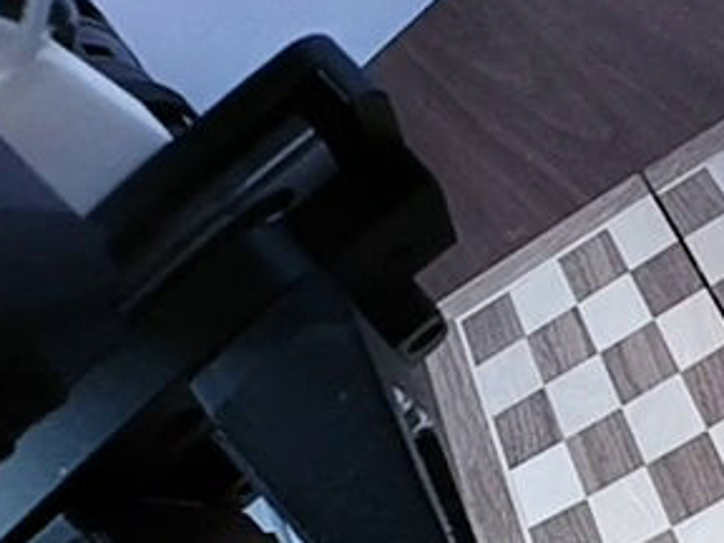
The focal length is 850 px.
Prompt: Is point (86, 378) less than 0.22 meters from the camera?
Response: yes

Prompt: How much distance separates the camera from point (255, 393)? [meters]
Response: 0.096 meters

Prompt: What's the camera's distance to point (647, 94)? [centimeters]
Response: 47.0 centimeters

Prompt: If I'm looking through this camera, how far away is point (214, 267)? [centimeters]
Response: 10.2 centimeters

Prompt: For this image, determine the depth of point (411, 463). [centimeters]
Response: 9.6 centimeters

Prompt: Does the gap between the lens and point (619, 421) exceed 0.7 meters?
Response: no

